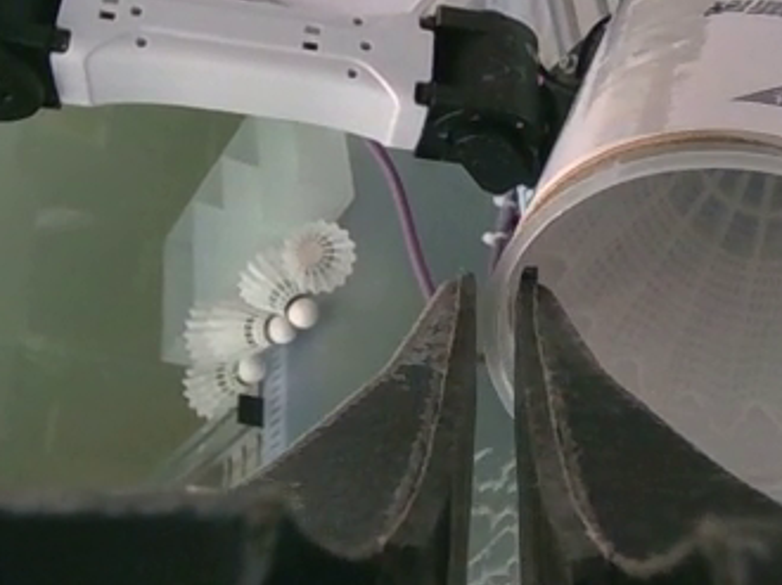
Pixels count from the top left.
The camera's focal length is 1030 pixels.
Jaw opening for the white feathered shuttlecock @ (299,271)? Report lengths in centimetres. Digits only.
6.9

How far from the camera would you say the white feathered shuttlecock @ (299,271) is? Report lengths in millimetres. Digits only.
905

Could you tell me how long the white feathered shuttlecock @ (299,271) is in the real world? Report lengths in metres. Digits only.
0.097

